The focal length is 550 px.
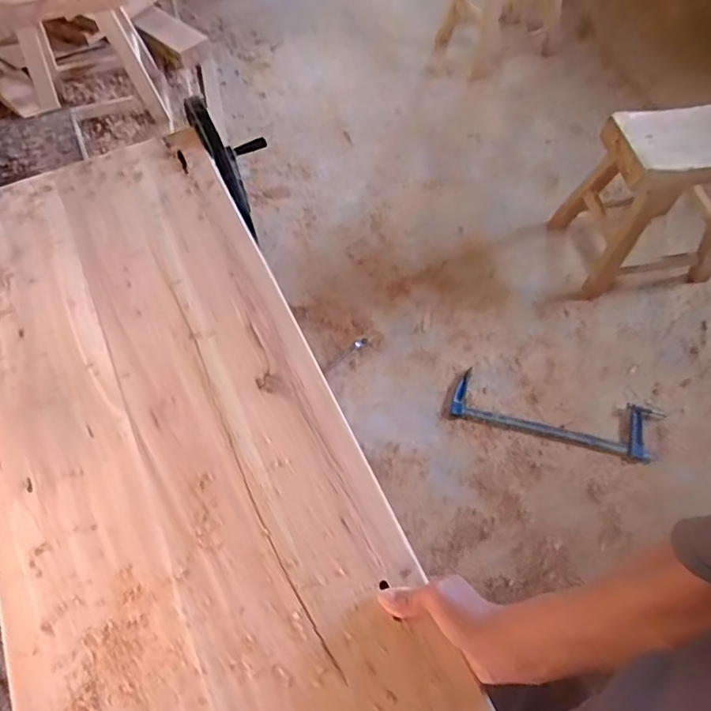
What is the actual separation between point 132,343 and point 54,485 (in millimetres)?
192

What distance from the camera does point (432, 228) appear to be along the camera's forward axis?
1947 mm

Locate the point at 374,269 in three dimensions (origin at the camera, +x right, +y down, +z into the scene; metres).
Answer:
(0.064, -0.294, 1.880)

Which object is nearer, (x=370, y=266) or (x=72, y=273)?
(x=72, y=273)

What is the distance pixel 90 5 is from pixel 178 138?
1.329 metres

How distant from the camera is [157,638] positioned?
1.753 ft

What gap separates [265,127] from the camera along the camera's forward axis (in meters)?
2.227

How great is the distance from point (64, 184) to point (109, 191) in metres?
0.078

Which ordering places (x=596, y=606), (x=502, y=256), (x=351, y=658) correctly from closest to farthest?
(x=596, y=606) → (x=351, y=658) → (x=502, y=256)

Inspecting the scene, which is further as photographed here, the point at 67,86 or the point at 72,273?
the point at 67,86

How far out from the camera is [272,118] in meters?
2.218

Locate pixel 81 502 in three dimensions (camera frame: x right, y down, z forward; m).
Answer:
(-0.301, 0.161, 0.602)

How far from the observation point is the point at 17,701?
0.514 m

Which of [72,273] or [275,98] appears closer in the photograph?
[72,273]

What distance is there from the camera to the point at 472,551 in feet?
4.686

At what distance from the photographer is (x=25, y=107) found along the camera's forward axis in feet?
7.607

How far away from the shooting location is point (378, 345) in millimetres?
1773

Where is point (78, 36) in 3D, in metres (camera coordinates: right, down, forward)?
(-1.119, -1.288, 2.213)

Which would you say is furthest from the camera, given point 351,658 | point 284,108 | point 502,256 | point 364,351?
point 284,108

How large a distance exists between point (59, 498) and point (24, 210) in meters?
0.469

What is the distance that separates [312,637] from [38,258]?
62.8 centimetres

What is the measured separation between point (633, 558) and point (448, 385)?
67.0 centimetres

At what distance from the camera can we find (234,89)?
2.335 metres
